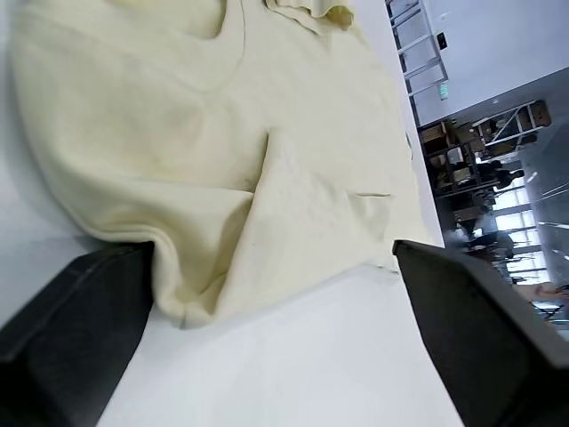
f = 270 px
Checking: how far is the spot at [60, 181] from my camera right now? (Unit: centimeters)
7.1 cm

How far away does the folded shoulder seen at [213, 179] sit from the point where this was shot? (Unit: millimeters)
105 mm

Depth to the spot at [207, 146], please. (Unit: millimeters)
104 mm

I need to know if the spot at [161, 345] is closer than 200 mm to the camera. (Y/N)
Y

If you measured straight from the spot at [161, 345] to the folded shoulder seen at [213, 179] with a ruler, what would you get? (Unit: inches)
2.4 in

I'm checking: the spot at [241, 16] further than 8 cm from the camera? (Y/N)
Y

